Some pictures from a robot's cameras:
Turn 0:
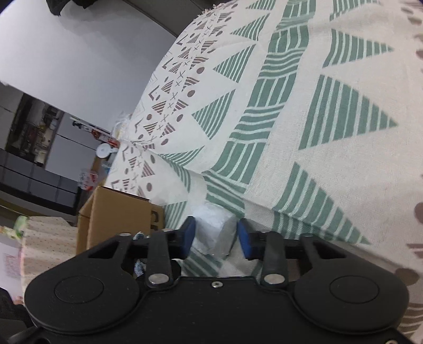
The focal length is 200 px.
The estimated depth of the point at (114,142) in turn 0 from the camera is 59.2 inches.
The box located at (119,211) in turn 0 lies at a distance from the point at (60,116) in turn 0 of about 100.0 inches.
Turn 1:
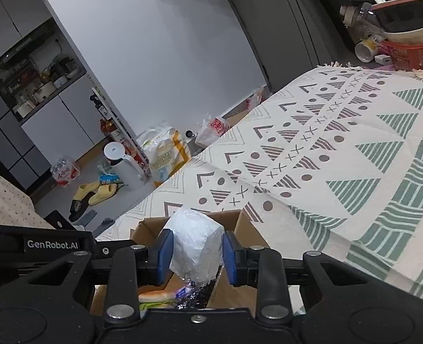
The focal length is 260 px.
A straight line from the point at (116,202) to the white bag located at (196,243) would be 60.9 inches long.
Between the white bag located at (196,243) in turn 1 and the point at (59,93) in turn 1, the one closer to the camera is the white bag located at (196,243) in turn 1.
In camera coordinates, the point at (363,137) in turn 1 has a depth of 14.5 inches.
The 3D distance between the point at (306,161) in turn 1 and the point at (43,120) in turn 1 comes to 97.8 inches.
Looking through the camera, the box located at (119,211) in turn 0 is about 8.1 inches away.
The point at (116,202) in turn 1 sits 61.3 inches from the camera.
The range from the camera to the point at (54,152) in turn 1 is 89.1 inches.
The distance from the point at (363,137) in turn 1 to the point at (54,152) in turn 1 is 102.8 inches.
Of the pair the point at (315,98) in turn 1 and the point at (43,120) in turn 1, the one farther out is the point at (43,120) in turn 1.
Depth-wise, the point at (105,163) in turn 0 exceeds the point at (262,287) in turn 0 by 64.0 inches.
